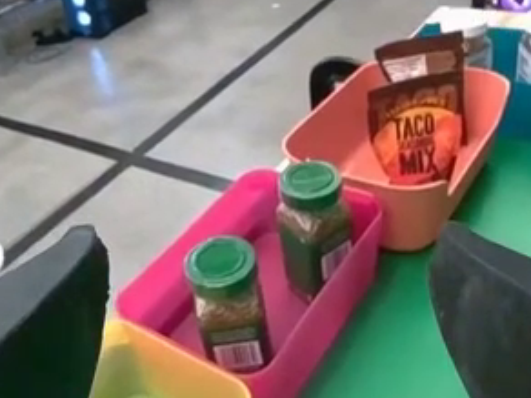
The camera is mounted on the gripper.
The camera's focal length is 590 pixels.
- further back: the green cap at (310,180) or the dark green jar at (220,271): green cap
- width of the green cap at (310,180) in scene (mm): 42
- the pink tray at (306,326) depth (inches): 15
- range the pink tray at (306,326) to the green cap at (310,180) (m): 0.10
